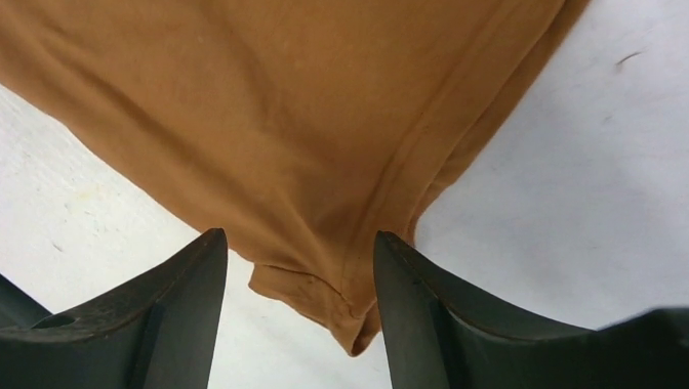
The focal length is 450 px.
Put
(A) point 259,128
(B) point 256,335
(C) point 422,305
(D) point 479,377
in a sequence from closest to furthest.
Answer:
(D) point 479,377 → (C) point 422,305 → (A) point 259,128 → (B) point 256,335

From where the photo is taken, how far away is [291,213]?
18.5cm

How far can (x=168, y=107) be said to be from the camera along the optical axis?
0.17 metres

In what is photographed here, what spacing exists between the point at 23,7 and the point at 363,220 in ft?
0.52

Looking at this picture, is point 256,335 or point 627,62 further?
point 256,335

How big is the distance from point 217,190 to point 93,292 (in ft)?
0.41

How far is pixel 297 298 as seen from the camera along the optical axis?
21.1 cm

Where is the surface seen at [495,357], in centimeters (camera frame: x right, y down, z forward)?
(1.9, 2.0, 5.7)

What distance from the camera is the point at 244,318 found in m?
0.24

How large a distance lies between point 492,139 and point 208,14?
11.1cm

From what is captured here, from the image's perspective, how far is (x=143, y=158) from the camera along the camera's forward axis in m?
0.18

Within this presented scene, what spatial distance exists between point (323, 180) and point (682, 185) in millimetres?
127

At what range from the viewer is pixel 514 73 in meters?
0.15

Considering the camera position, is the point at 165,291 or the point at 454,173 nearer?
the point at 165,291

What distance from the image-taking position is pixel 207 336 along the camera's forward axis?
0.12 m

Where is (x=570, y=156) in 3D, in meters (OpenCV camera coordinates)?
(0.080, -0.014, 0.164)

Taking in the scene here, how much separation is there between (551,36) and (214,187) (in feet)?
0.45

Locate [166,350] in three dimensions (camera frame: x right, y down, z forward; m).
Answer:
(-0.034, 0.030, 0.083)

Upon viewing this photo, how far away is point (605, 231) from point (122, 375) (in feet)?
0.57

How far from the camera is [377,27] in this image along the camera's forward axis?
148mm

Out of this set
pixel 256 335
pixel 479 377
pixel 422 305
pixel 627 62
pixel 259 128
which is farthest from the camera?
pixel 256 335

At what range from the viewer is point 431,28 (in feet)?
0.48

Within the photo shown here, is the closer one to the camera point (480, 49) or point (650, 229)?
point (480, 49)
